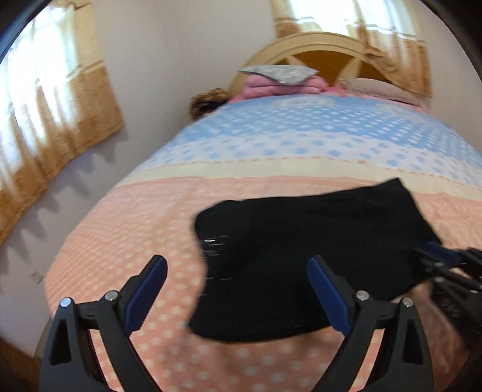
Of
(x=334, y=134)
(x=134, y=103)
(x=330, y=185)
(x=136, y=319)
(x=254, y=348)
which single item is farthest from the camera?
(x=134, y=103)

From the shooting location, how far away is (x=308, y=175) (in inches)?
11.93

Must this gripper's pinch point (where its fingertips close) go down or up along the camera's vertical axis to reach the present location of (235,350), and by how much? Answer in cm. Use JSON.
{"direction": "down", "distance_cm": 8.3}

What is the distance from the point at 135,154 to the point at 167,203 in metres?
1.273

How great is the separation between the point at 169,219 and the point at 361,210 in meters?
0.267

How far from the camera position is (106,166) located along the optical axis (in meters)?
1.079

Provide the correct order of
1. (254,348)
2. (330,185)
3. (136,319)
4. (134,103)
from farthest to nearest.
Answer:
(134,103) → (330,185) → (254,348) → (136,319)

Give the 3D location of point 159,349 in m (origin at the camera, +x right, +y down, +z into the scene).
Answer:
(-0.073, 0.136, 0.126)

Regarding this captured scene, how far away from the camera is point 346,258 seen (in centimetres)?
13.9

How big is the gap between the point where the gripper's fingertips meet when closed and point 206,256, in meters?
0.068

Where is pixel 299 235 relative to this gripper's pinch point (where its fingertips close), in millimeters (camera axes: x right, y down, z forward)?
(62, -6, 40)

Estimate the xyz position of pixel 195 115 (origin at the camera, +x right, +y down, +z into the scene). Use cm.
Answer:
(-33.6, -74.8, 137.0)

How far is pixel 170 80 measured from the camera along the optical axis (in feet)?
4.898

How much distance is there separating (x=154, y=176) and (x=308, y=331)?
1.546 feet

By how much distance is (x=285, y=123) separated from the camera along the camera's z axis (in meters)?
0.538

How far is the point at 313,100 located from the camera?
77.5 cm

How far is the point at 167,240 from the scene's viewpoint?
241 mm

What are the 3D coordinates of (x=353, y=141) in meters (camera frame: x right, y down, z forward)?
(0.279, -0.154, 0.357)

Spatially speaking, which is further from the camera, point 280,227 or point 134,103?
point 134,103

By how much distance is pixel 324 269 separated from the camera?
0.301 feet

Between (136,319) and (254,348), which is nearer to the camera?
(136,319)

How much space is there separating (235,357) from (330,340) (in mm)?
79

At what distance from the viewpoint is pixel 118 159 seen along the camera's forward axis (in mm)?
1171

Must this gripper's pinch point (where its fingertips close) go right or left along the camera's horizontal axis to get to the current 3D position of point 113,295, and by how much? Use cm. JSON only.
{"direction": "left", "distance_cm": 5.6}

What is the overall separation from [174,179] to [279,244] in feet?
1.028

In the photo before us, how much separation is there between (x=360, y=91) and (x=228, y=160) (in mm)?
1226

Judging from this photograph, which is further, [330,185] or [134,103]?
[134,103]
